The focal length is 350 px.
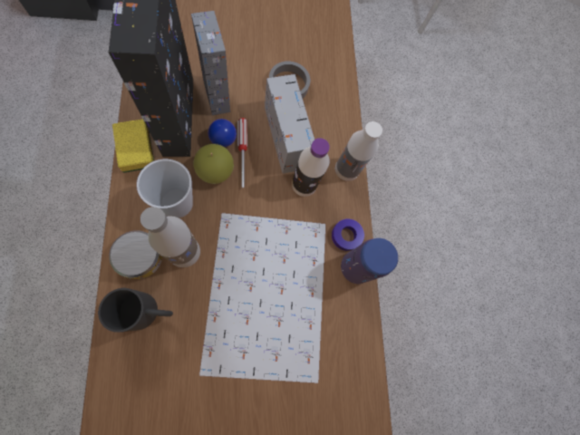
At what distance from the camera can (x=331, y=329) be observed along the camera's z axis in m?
0.653

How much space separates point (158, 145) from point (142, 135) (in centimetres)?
5.1

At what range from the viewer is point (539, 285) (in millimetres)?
1624

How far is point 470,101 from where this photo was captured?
1.878 meters

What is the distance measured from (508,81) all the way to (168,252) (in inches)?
85.34

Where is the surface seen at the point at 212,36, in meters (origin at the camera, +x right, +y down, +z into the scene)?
(-0.131, -0.305, 0.587)

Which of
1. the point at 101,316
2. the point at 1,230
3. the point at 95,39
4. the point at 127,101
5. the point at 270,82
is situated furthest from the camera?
the point at 95,39

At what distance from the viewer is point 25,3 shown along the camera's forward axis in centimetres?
163.0

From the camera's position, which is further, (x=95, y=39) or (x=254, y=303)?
(x=95, y=39)

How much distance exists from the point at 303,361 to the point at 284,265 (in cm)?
17.8

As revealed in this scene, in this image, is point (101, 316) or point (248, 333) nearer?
point (101, 316)

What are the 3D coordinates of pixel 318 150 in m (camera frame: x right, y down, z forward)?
(0.046, -0.108, 0.566)

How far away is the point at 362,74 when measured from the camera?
184.3 cm

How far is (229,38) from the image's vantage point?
31.90 inches

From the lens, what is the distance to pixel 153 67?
461 millimetres

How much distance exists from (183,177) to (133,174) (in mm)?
133

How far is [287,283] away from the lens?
0.668 metres
